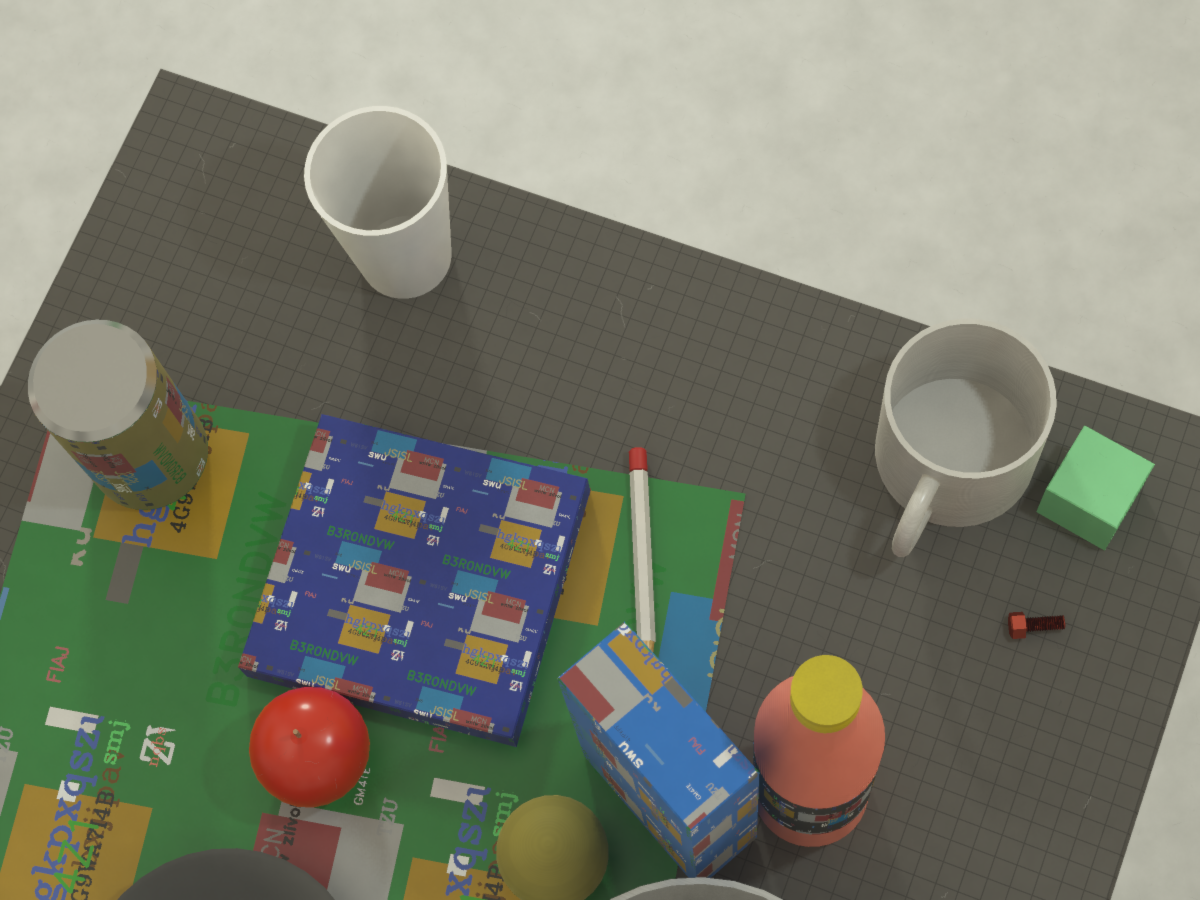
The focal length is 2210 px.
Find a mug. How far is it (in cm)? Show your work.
Location: (962, 425)
Opposite edges: (946, 321), (983, 522)
Size in the image = √((983 - 946)² + (522 - 321)²) = 204 px
Actual size ≈ 11.2 cm
Distance from the camera = focal length · actual size / size in the image = 2210 · 11.2 / 204 = 121.3 cm
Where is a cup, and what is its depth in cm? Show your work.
Location: (384, 191)
Opposite edges: (336, 238), (445, 160)
Size in the image = √((445 - 336)² + (238 - 160)²) = 134 px
Actual size ≈ 7.3 cm
Distance from the camera = focal length · actual size / size in the image = 2210 · 7.3 / 134 = 120.4 cm
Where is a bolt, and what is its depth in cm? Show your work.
Location: (1032, 624)
Opposite edges: (1008, 625), (1064, 625)
Size in the image = 1064 - 1008 = 56 px
Actual size ≈ 3.0 cm
Distance from the camera = focal length · actual size / size in the image = 2210 · 3.0 / 56 = 118.4 cm
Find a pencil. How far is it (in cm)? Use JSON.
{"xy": [642, 546], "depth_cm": 118.3}
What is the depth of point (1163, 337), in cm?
217.3
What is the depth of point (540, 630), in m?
1.16
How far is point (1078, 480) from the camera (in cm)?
114.8
